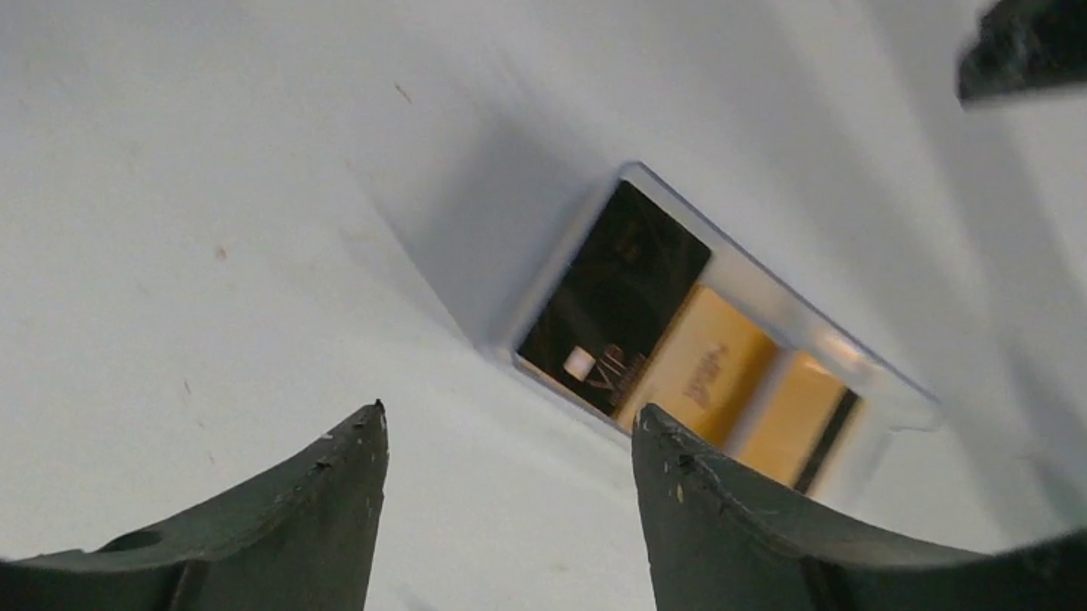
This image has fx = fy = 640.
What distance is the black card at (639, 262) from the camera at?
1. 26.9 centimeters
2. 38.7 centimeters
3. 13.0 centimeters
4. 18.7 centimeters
1
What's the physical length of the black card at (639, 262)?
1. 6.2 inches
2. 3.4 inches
2
